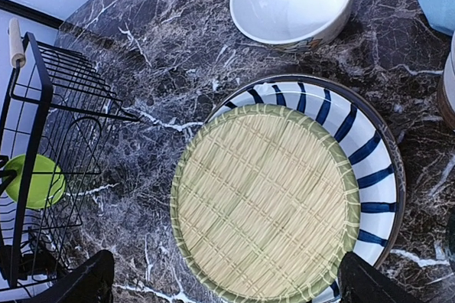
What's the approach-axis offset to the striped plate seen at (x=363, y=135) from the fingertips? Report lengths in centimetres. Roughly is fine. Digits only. 11
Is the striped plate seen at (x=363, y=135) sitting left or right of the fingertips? right
